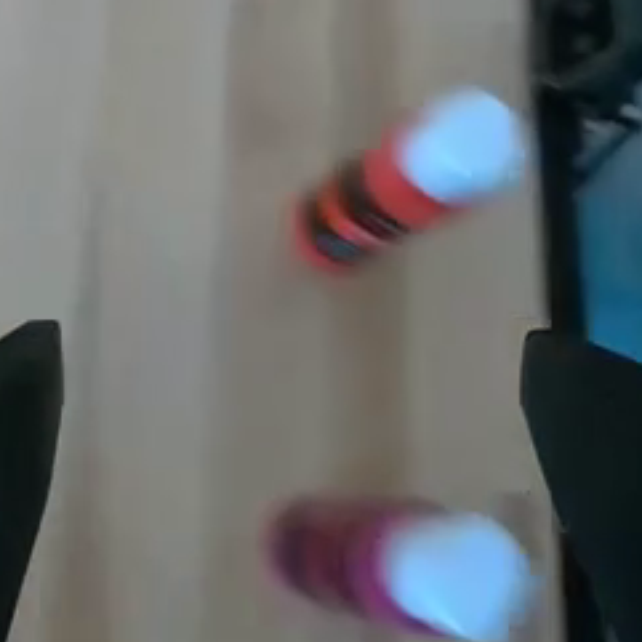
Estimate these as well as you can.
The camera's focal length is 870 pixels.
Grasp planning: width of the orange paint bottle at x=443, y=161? roughly 1.2 in
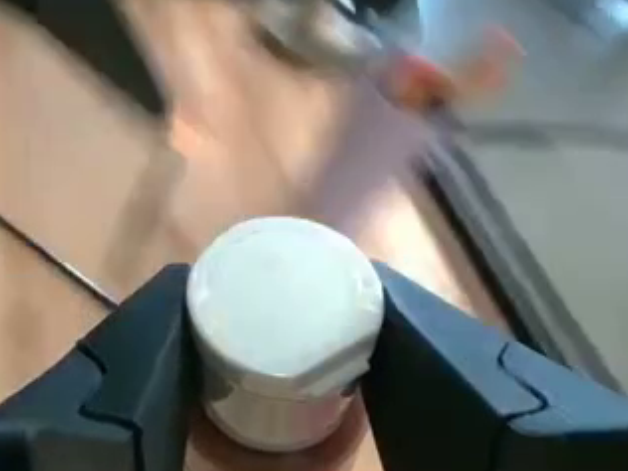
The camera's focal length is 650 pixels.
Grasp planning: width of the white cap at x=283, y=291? roughly 1.0 in
